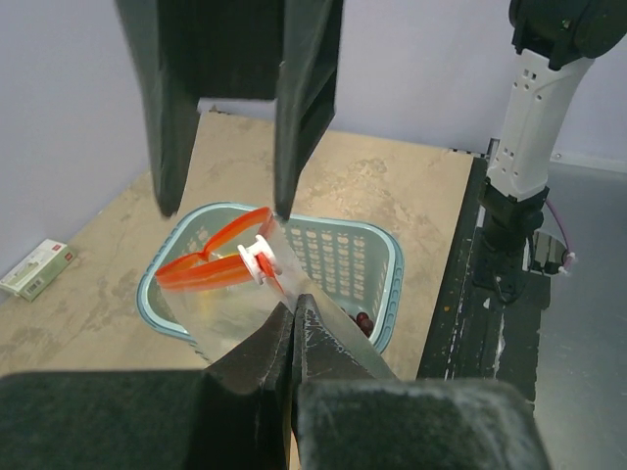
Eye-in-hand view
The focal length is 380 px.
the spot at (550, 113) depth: 42.1 cm
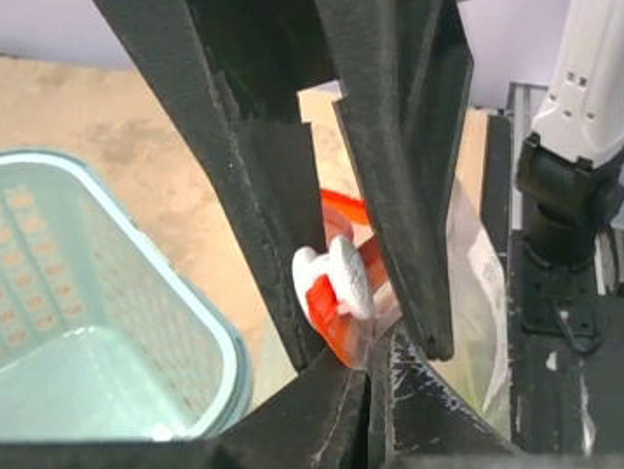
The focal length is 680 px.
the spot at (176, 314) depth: 43.7 cm
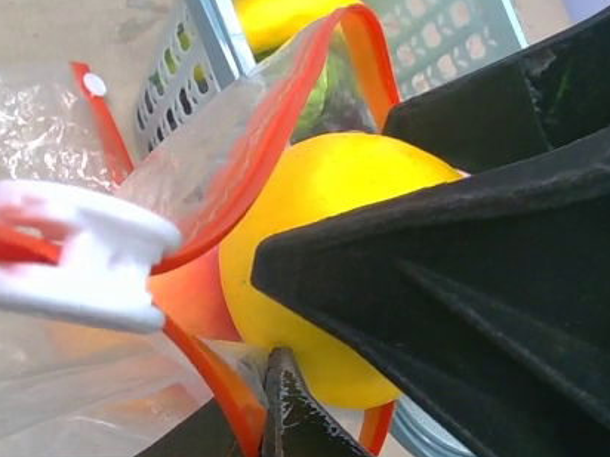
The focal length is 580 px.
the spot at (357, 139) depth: 16.0 cm
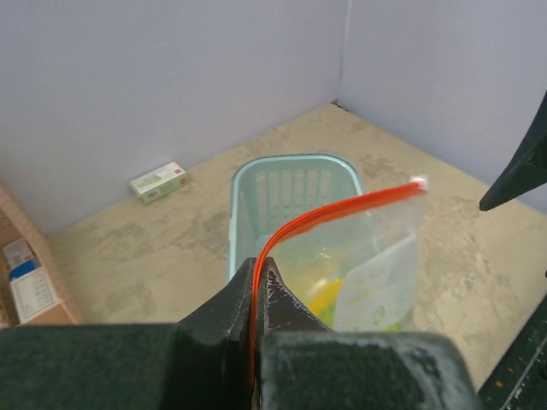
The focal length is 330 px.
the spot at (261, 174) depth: 55.7 cm
